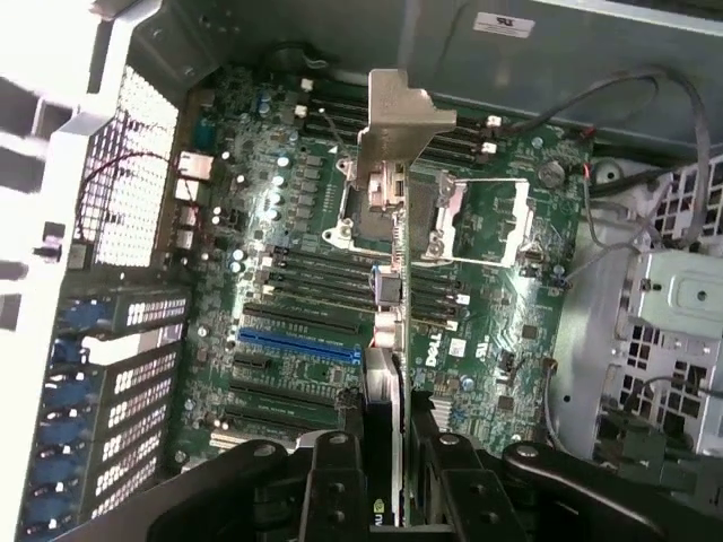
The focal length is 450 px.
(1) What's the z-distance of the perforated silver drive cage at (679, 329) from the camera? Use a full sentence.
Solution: From where the picture was taken, the perforated silver drive cage at (679, 329) is about 0.265 metres away.
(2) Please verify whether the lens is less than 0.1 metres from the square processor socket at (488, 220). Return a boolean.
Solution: false
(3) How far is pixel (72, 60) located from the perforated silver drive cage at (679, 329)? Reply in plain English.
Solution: Straight-line distance, pixel (72, 60) to the perforated silver drive cage at (679, 329): 0.492 metres.
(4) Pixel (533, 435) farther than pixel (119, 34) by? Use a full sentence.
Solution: The camera's distance to pixel (533, 435) is greater than its distance to pixel (119, 34) by 0.127 metres.
